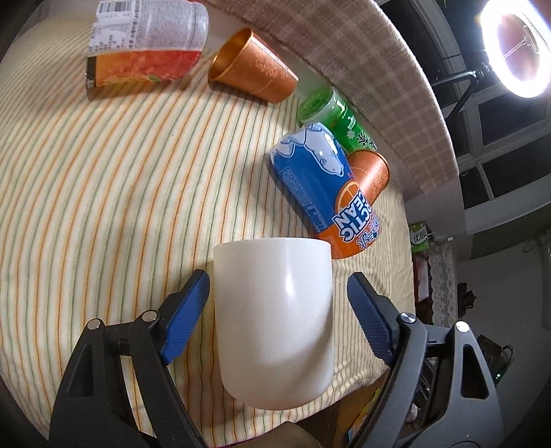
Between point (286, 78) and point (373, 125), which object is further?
point (373, 125)

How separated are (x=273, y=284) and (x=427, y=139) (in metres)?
0.427

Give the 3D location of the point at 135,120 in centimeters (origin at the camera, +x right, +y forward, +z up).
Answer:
(-11.6, 13.2, 8.1)

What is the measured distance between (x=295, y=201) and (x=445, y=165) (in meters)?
0.441

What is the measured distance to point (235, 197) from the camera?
180 millimetres

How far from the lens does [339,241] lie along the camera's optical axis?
0.193m

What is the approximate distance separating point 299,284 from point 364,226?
11.8 cm

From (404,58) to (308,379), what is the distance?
1.180 ft

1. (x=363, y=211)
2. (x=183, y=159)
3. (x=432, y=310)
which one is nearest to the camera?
(x=183, y=159)

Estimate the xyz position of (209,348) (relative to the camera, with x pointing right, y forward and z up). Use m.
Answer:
(-0.048, 0.126, -0.094)

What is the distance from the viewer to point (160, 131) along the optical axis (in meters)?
0.146

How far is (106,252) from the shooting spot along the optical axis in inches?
4.02

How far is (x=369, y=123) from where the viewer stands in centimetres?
32.1

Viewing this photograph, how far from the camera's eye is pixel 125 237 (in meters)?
0.113

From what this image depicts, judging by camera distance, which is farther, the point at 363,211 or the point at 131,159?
the point at 363,211

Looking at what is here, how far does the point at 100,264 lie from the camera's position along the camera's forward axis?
9.7cm

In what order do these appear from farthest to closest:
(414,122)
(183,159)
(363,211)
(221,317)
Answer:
(414,122), (363,211), (183,159), (221,317)

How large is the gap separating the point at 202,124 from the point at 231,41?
0.391ft

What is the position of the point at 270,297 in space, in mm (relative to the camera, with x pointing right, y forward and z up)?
(-3, 91, -36)

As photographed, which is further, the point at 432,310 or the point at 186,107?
the point at 432,310

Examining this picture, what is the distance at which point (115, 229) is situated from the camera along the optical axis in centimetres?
11.0

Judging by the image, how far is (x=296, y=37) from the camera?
0.627 feet

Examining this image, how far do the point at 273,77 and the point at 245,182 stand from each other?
121 mm
